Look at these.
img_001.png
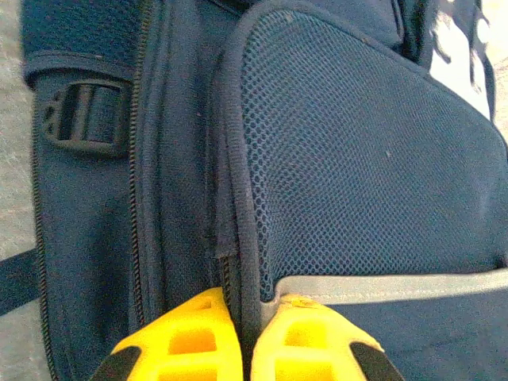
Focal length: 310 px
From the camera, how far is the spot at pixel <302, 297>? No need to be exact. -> 0.08 m
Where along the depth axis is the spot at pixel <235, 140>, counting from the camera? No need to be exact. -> 0.08 m
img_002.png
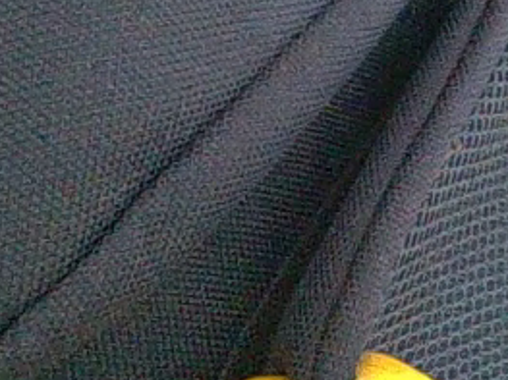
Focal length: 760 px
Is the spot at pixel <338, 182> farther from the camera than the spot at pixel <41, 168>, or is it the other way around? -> The spot at pixel <338, 182>
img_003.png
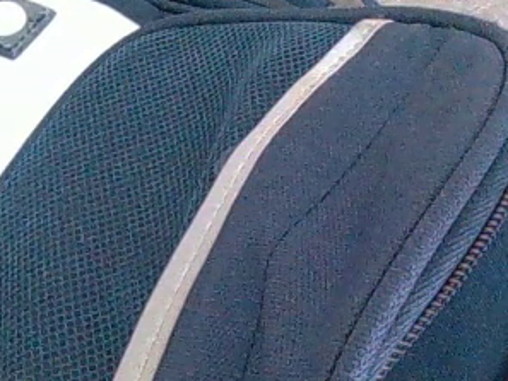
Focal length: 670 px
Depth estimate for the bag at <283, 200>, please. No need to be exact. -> 0.14 m
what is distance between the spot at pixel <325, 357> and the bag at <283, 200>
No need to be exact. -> 0.05 m
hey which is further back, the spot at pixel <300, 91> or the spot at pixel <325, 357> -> The spot at pixel <300, 91>
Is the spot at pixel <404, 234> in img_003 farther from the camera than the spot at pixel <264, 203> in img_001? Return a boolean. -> True
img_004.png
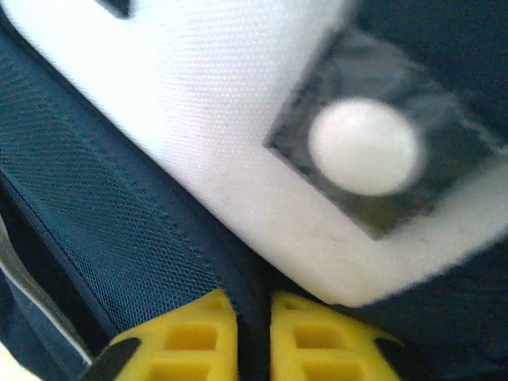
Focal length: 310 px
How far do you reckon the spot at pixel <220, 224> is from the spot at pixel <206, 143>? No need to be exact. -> 0.02 m
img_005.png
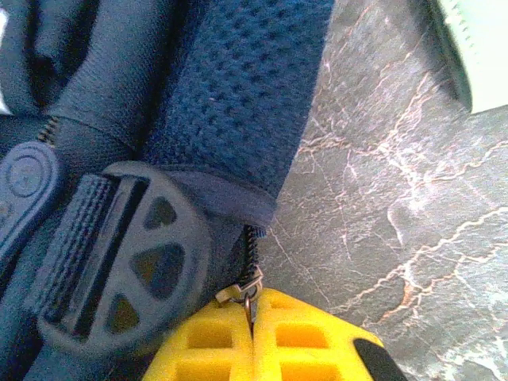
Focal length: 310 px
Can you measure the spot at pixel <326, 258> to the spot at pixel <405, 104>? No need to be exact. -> 0.06 m
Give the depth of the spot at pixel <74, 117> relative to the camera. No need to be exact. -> 0.08 m
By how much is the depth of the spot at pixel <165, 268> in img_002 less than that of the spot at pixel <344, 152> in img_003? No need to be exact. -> 0.03 m
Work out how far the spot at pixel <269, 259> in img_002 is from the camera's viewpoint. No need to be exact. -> 0.12 m
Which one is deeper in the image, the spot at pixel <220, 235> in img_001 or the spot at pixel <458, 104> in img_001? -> The spot at pixel <458, 104> in img_001
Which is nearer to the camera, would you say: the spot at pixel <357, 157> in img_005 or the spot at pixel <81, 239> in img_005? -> The spot at pixel <81, 239> in img_005
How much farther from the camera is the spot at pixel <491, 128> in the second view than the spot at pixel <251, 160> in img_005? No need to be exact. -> 0.03 m
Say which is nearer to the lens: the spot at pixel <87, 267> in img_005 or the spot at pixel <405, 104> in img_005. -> The spot at pixel <87, 267> in img_005
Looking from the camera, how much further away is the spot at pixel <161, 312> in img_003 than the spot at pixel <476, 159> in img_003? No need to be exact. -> 0.02 m
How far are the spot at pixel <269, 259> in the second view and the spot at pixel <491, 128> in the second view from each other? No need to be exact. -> 0.04 m
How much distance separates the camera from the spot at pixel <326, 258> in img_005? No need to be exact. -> 0.12 m
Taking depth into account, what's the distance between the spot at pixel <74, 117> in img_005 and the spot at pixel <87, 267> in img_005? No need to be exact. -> 0.04 m
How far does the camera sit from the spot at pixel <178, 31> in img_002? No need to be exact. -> 0.11 m
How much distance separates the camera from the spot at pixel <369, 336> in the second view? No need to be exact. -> 0.10 m
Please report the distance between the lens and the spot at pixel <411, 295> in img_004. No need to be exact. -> 0.06 m
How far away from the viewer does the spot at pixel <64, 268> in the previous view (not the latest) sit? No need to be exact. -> 0.13 m
